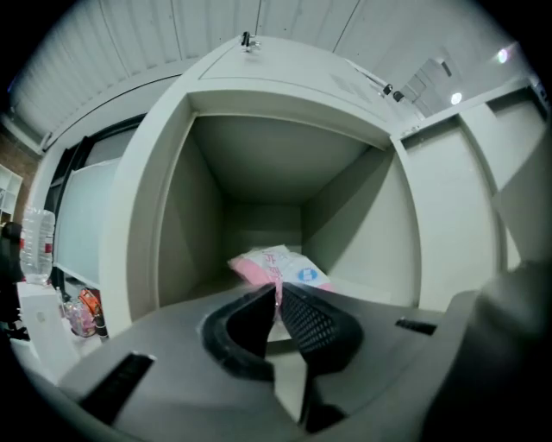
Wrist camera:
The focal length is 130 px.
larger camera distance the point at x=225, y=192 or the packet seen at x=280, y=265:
point at x=225, y=192
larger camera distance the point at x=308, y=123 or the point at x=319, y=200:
point at x=319, y=200
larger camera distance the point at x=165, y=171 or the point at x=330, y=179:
point at x=330, y=179
